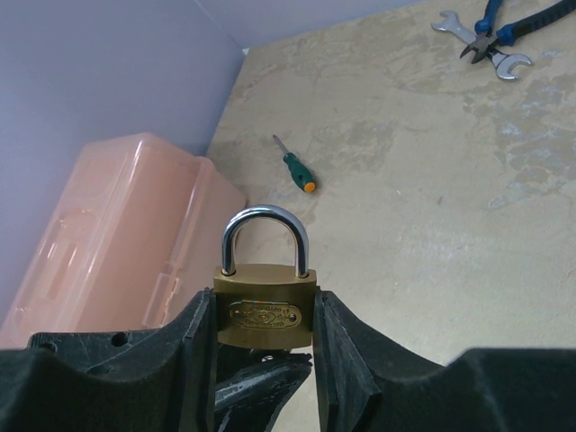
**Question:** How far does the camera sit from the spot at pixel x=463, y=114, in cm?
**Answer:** ~49.0 cm.

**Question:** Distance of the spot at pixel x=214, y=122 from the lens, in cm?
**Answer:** ~82.8 cm.

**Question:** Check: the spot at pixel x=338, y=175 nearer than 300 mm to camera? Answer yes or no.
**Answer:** No.

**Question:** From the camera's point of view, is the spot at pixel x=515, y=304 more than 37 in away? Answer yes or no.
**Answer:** No.

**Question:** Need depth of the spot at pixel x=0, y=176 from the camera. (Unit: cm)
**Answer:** ~54.1 cm.

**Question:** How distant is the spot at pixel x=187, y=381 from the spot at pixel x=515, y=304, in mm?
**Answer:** ~386 mm.

